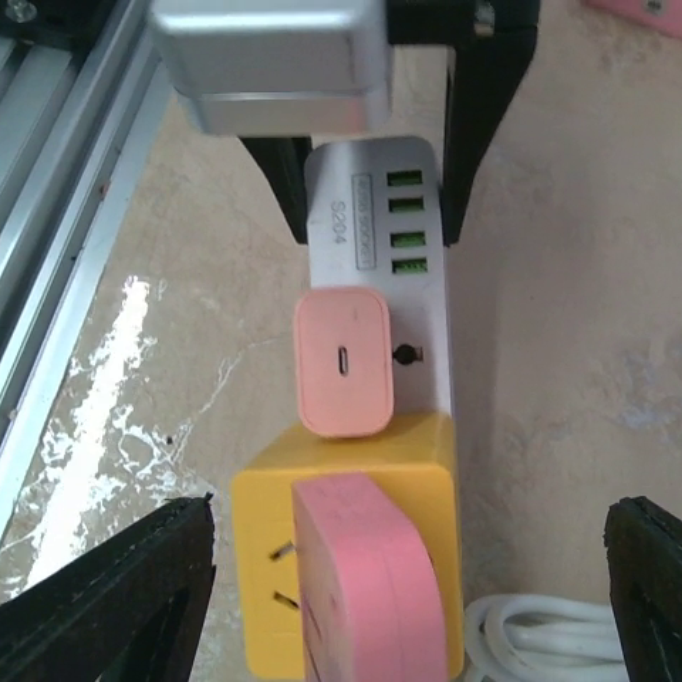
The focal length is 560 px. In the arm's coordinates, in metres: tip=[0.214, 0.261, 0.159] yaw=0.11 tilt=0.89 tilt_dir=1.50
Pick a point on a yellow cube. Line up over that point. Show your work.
Yellow cube: pixel (419, 455)
Spot straight below the gripper: (407, 532)
Error right in the picture ≈ 0.013 m
Error up in the picture ≈ 0.023 m
Picture right, in the arm's axes = (cos(yaw), sin(yaw)) = (cos(0.11), sin(0.11)) = (0.994, 0.110)
Picture up, in the arm's axes = (-sin(yaw), cos(yaw)) = (-0.110, 0.994)
Move = error right · picture right + error up · picture up = 0.013 · (0.994, 0.110) + 0.023 · (-0.110, 0.994) = (0.010, 0.024) m
Goal = tip + move = (0.214, 0.261) + (0.010, 0.024) = (0.224, 0.285) m
Distance to move = √(0.010² + 0.024²) = 0.026 m
Lined up before the move (within 0.02 m)? 0.026 ≥ 0.02, so no
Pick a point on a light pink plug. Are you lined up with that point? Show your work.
Light pink plug: pixel (345, 363)
Spot straight below the gripper: (407, 532)
Error right in the picture ≈ -0.008 m
Error up in the picture ≈ 0.048 m
Picture right, in the arm's axes = (cos(yaw), sin(yaw)) = (cos(0.11), sin(0.11)) = (0.994, 0.110)
Picture up, in the arm's axes = (-sin(yaw), cos(yaw)) = (-0.110, 0.994)
Move = error right · picture right + error up · picture up = -0.008 · (0.994, 0.110) + 0.048 · (-0.110, 0.994) = (-0.013, 0.047) m
Goal = tip + move = (0.214, 0.261) + (-0.013, 0.047) = (0.201, 0.308) m
Distance to move = √((-0.013)² + 0.047²) = 0.049 m
Lined up (within 0.02 m)? 0.049 ≥ 0.02, so no
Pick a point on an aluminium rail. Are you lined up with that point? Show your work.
Aluminium rail: pixel (36, 213)
Spot straight below the gripper: (407, 532)
Error right in the picture ≈ -0.156 m
Error up in the picture ≈ 0.158 m
Picture right, in the arm's axes = (cos(yaw), sin(yaw)) = (cos(0.11), sin(0.11)) = (0.994, 0.110)
Picture up, in the arm's axes = (-sin(yaw), cos(yaw)) = (-0.110, 0.994)
Move = error right · picture right + error up · picture up = -0.156 · (0.994, 0.110) + 0.158 · (-0.110, 0.994) = (-0.172, 0.140) m
Goal = tip + move = (0.214, 0.261) + (-0.172, 0.140) = (0.042, 0.401) m
Distance to move = √((-0.172)² + 0.140²) = 0.222 m
Lined up (within 0.02 m)? 0.222 ≥ 0.02, so no
